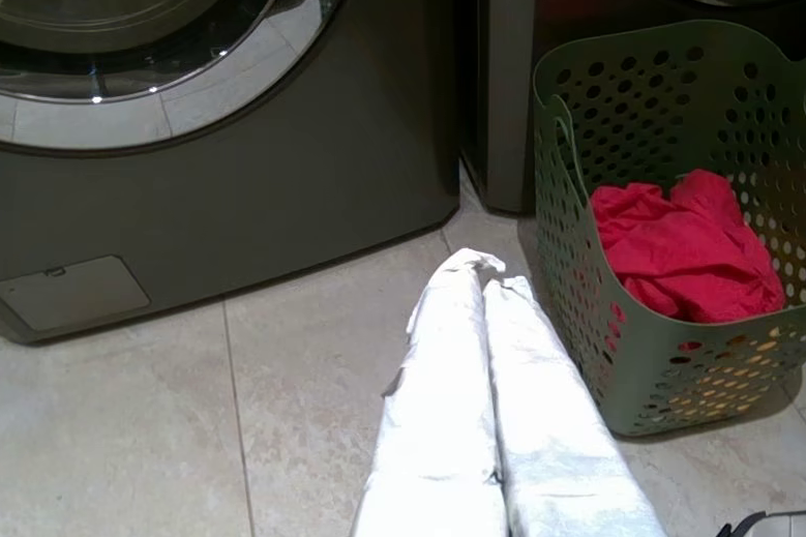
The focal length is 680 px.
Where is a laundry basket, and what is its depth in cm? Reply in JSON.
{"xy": [673, 98], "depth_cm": 81.0}
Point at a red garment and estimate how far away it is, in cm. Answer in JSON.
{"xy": [687, 254], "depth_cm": 69.2}
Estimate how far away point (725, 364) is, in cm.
61.0
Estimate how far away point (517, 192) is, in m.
0.959
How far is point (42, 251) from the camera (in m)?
0.792
